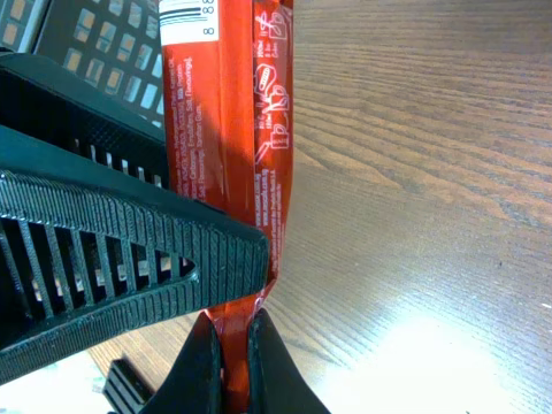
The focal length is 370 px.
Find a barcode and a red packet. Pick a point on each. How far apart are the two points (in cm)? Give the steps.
Barcode: pixel (197, 29), depth ≈ 7.8 cm
Red packet: pixel (227, 36), depth ≈ 7.8 cm
Offset in the image plane ≈ 0.6 cm
Depth offset = 7.8 − 7.8 = 0.0 cm
Straight-line distance = √(offset in the image plane² + depth offset²) = √(0.6² + 0.0²) = 0.6 cm
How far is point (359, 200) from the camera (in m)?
0.38
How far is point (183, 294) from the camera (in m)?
0.08
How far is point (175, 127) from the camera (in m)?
0.08
